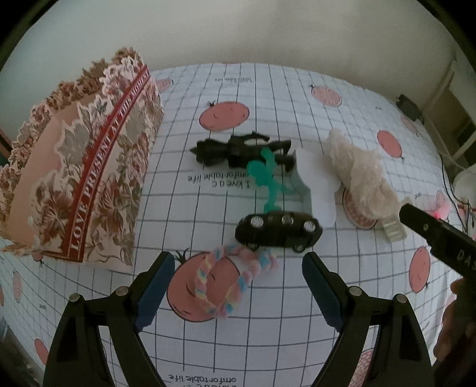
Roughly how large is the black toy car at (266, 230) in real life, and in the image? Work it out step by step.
True size ~ 7.3 cm
Opposite edges: (235, 229), (322, 233)
Size in pixels = sqrt((322 - 235)**2 + (233 - 229)**2) = 87 px
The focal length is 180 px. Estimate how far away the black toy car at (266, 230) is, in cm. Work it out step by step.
Depth = focal length * true size / size in pixels = 180 * 7.3 / 87 = 15.1 cm
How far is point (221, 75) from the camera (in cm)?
28.2
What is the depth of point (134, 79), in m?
0.142
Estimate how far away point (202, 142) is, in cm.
17.7
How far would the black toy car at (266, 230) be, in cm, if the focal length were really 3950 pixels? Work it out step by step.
Depth = focal length * true size / size in pixels = 3950 * 7.3 / 87 = 331.4 cm
